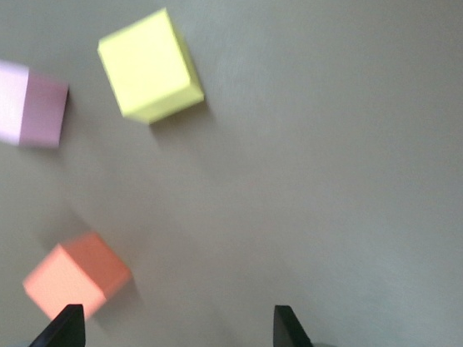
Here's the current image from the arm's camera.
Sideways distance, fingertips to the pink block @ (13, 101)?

left by 15.5 cm

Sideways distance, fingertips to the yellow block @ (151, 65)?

left by 2.8 cm

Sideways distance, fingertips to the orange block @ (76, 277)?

left by 10.1 cm

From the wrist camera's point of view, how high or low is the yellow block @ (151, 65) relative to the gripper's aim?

up by 16.1 cm

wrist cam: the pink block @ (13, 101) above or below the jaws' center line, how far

up by 14.1 cm

